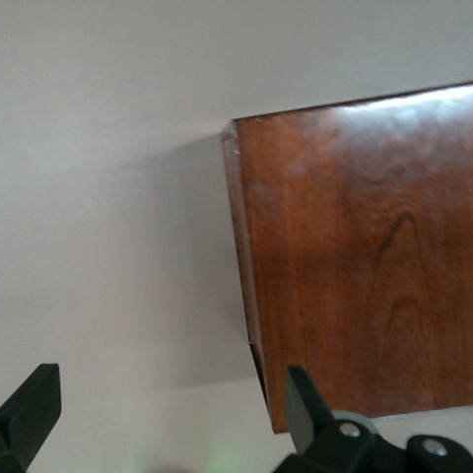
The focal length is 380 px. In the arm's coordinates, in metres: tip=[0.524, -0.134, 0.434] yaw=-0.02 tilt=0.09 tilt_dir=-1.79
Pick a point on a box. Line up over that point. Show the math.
Box: at (380, 256)
Spot straight below the gripper: (194, 230)
Error right in the image ≈ 0.192 m
Error up in the image ≈ 0.003 m
Image right, in the arm's axes = (cos(yaw), sin(yaw)) = (cos(-0.02), sin(-0.02)) = (1.000, -0.020)
Image up, in the arm's axes = (-sin(yaw), cos(yaw)) = (0.020, 1.000)
Move = error right · image right + error up · image up = 0.192 · (1.000, -0.020) + 0.003 · (0.020, 1.000) = (0.192, -0.001) m
Goal = tip + move = (0.524, -0.134) + (0.192, -0.001) = (0.716, -0.135) m
Distance to move = √(0.192² + (-0.001)²) = 0.192 m
Lined up before the move (within 0.02 m)? 0.192 ≥ 0.02, so no
